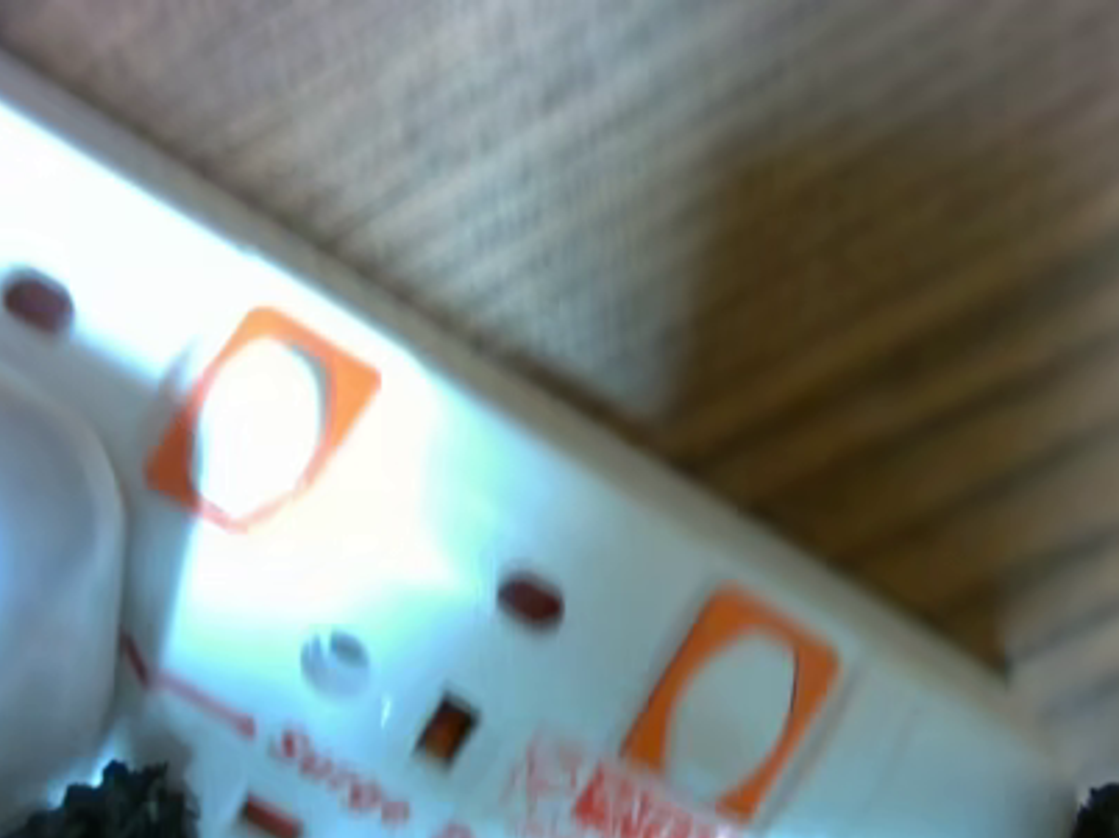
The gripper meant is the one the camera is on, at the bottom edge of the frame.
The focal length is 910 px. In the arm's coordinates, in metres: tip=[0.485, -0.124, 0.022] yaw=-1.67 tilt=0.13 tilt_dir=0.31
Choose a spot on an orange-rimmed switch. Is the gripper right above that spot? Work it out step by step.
Orange-rimmed switch: at (744, 638)
Spot straight below the gripper: (637, 829)
Error right in the picture ≈ 0.010 m
Error up in the picture ≈ 0.021 m
Picture right, in the arm's axes = (cos(yaw), sin(yaw)) = (cos(-1.67), sin(-1.67)) = (-0.099, -0.995)
Picture up, in the arm's axes = (-sin(yaw), cos(yaw)) = (0.995, -0.099)
Move = error right × picture right + error up × picture up = 0.010 × (-0.099, -0.995) + 0.021 × (0.995, -0.099) = (0.020, -0.012) m
New position = tip + move = (0.485, -0.124) + (0.020, -0.012) = (0.505, -0.136) m
Length of the move = √(0.020² + (-0.012)²) = 0.023 m
Lined up (within 0.02 m)? 0.023 ≥ 0.02, so no
